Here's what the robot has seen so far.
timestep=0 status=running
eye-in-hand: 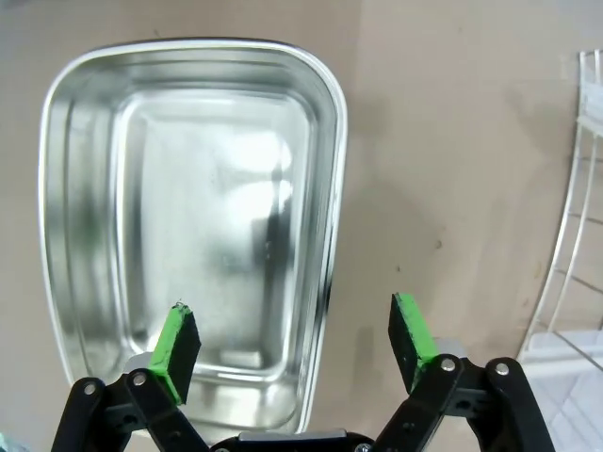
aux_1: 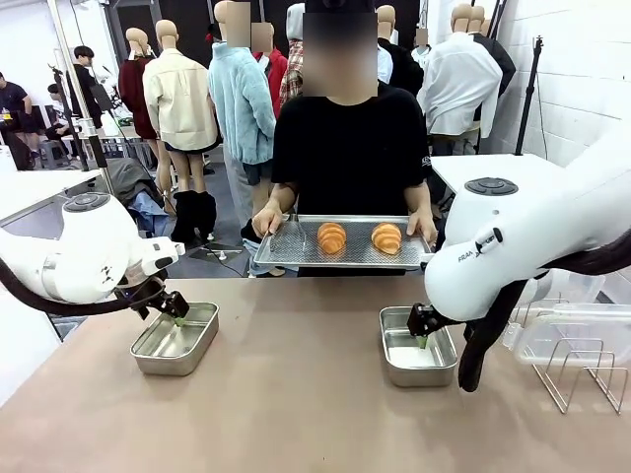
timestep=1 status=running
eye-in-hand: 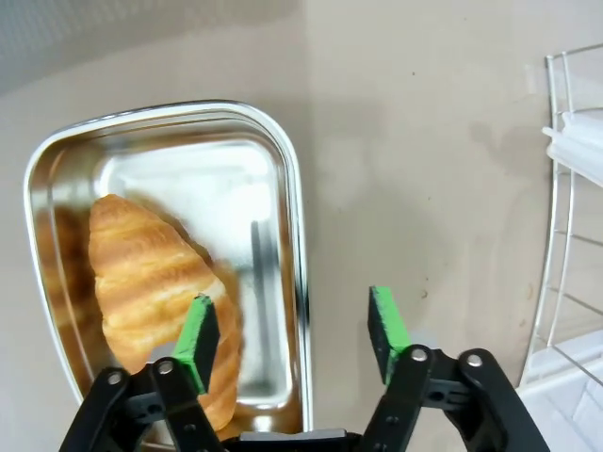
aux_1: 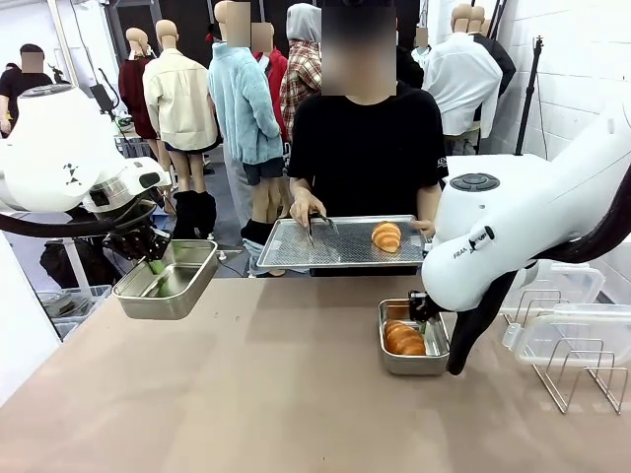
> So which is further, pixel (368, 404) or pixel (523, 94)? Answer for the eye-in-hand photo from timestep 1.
pixel (368, 404)
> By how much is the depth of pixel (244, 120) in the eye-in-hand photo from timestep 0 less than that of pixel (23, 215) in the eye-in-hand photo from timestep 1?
3.0cm
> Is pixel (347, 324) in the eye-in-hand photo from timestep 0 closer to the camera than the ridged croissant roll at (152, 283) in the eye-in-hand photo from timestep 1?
no
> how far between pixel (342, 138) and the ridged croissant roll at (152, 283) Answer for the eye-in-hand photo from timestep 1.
11.9cm
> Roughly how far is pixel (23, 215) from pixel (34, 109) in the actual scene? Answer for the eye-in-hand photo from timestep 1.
7.8cm
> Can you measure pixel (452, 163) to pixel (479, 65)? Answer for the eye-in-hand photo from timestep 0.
5.9cm
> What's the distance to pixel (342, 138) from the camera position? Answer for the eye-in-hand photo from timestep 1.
16.9cm
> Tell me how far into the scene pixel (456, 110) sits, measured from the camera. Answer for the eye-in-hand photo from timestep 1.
16.3cm
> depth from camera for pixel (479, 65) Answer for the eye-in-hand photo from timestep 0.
15.4cm
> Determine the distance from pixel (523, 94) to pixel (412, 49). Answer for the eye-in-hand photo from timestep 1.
7.2cm
